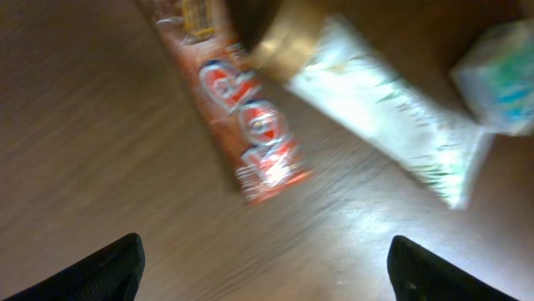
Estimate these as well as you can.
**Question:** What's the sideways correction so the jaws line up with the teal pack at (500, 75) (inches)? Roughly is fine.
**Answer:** Right by 7 in

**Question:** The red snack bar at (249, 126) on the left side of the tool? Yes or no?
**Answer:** Yes

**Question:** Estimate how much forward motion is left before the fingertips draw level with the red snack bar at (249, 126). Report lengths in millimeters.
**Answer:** 100 mm

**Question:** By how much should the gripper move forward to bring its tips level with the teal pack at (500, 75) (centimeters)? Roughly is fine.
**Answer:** 14 cm

